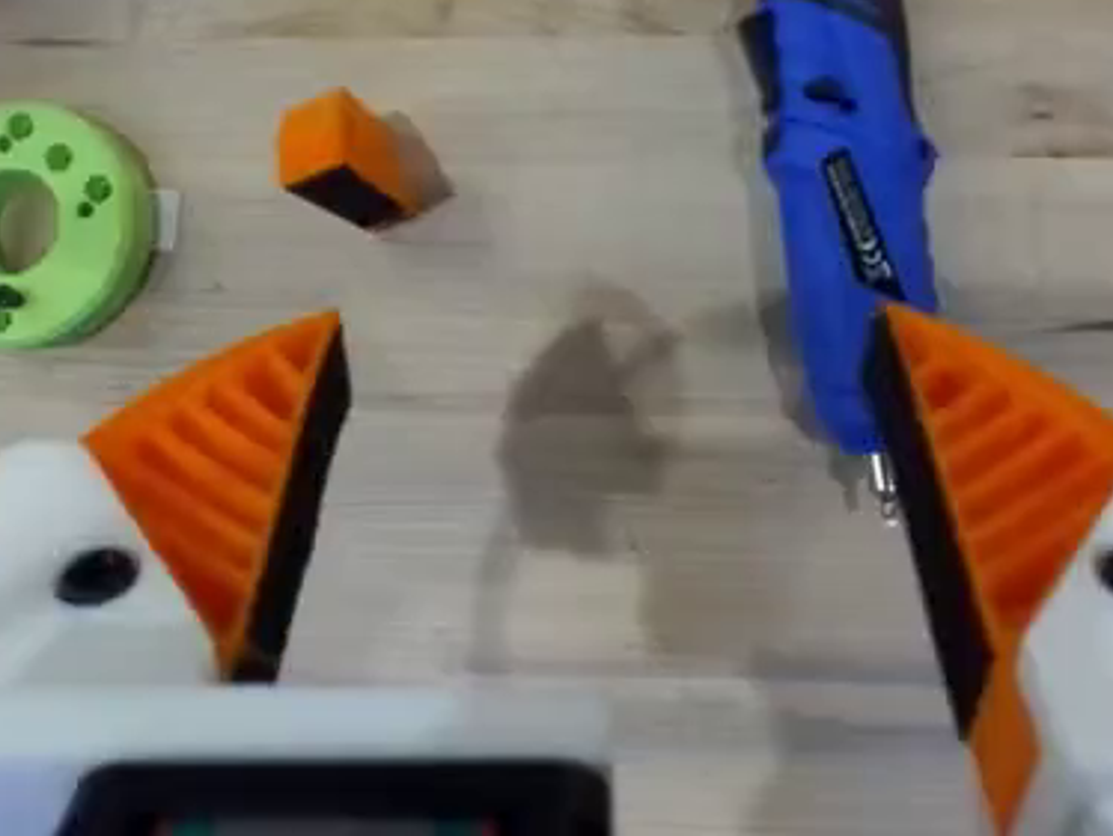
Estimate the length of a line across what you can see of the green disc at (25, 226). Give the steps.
Real span ≈ 8.7 cm
Edge pixels: (25, 102), (25, 346)
Span in pixels = 346 - 102 = 244 px
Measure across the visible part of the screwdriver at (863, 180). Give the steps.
Real span ≈ 5.1 cm
Edge pixels: (778, 196), (933, 168)
Span in pixels = √((933 - 778)² + (196 - 168)²) = 158 px
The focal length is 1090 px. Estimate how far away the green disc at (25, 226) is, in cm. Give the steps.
Depth = focal length × real span / span in pixels = 1090 × 8.7 / 244 = 38.9 cm
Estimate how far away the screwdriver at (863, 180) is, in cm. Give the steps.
Depth = focal length × real span / span in pixels = 1090 × 5.1 / 158 = 35.2 cm
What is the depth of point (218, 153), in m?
0.405
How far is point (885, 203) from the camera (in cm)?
34.5
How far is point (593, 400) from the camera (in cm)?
38.7
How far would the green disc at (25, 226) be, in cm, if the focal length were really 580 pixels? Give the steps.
Depth = focal length × real span / span in pixels = 580 × 8.7 / 244 = 20.7 cm
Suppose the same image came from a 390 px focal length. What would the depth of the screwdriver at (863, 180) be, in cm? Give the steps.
Depth = focal length × real span / span in pixels = 390 × 5.1 / 158 = 12.6 cm
